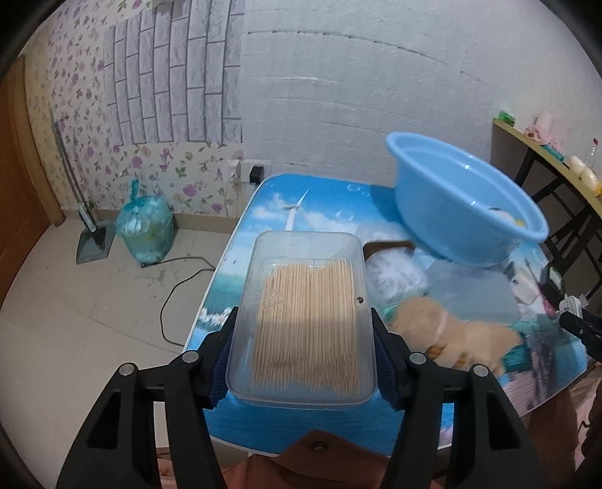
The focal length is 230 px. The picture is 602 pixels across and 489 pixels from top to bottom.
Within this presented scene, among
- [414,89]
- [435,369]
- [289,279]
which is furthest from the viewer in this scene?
[414,89]

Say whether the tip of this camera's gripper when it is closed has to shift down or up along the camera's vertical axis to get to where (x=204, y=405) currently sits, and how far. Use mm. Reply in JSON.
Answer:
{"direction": "down", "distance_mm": 17}

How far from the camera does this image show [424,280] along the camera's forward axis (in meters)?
0.19

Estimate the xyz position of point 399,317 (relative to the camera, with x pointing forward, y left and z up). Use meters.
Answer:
(0.149, -0.069, -0.047)

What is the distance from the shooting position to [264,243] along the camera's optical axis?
4.78 inches

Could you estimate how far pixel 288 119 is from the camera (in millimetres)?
668

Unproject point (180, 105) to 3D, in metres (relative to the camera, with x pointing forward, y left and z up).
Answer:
(0.625, 0.442, 0.526)

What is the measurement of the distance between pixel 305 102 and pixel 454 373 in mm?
761

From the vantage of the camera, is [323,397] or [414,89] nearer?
[323,397]

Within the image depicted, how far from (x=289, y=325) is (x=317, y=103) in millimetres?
724

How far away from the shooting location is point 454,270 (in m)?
0.19

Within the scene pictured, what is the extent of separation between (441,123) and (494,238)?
662 millimetres

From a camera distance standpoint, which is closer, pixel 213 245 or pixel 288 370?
pixel 288 370

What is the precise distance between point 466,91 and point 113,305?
1.57 meters

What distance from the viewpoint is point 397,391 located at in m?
0.06

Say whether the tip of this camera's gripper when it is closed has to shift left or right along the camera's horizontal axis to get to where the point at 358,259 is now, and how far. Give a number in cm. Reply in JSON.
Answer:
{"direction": "right", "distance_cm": 3.0}

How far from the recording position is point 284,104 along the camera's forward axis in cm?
62.9

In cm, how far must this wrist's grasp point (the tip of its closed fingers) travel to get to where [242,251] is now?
12.0

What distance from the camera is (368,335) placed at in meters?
0.10

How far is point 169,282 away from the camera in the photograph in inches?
32.67

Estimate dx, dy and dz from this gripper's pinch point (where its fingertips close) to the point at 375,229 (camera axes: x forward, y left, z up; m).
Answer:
(0.087, -0.072, 0.057)

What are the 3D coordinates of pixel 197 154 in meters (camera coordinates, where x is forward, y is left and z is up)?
(0.775, 0.408, 0.376)

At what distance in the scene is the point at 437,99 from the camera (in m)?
0.54

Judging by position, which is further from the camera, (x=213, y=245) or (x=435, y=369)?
(x=213, y=245)

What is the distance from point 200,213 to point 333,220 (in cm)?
88.1

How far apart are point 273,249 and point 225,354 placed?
0.06m

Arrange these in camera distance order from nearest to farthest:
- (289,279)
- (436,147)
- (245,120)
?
(289,279) < (436,147) < (245,120)
